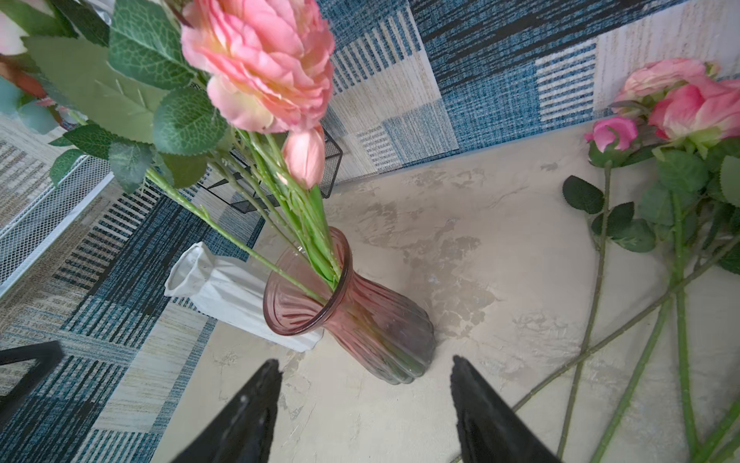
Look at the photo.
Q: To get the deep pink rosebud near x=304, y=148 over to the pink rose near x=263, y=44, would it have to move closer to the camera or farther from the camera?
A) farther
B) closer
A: B
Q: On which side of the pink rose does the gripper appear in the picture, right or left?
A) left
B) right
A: B
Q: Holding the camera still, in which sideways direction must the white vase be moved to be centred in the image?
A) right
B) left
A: A
